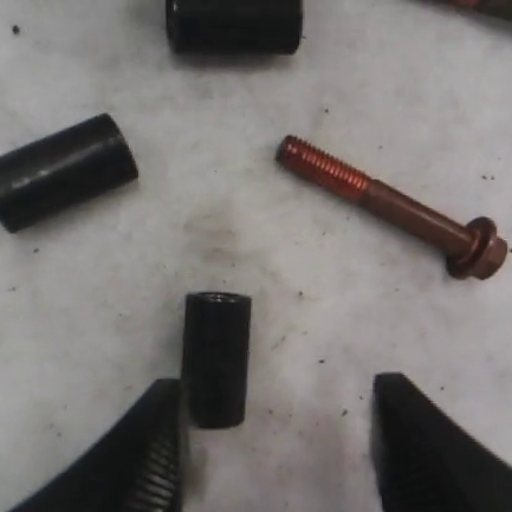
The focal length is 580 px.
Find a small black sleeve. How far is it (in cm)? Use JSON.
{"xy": [216, 360], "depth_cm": 14.6}
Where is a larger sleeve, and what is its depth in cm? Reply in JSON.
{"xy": [57, 173], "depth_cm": 13.3}
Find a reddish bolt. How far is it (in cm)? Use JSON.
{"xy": [395, 207], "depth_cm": 16.4}
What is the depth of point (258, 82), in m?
0.161
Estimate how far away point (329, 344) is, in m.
0.169
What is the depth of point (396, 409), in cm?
10.1
